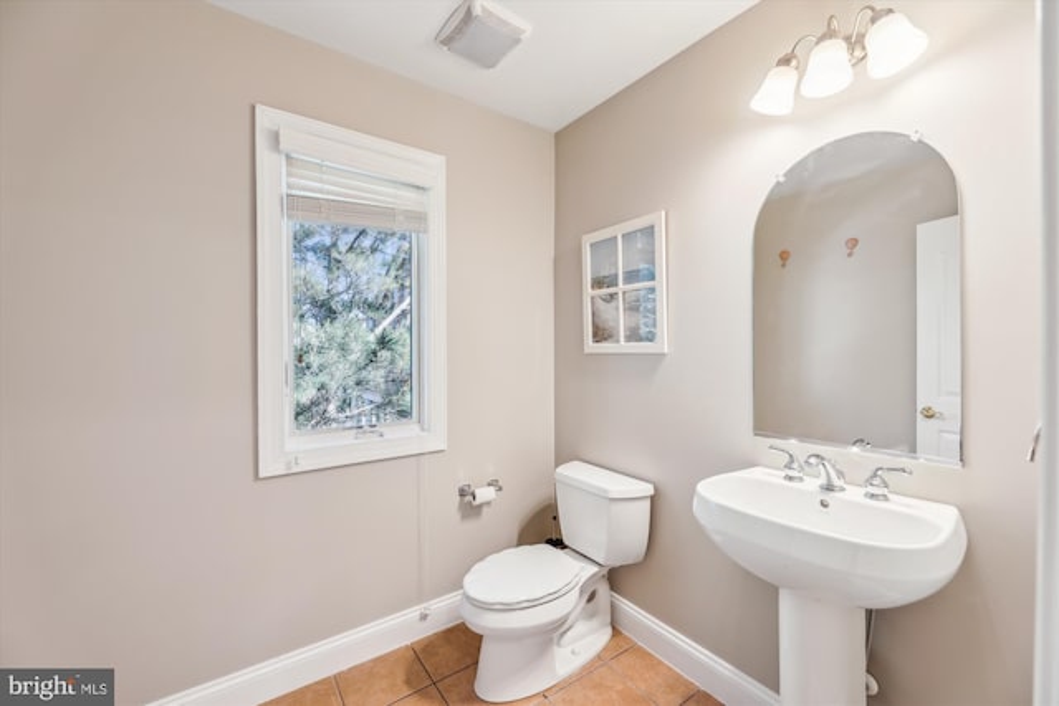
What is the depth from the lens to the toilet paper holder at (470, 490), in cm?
202.5
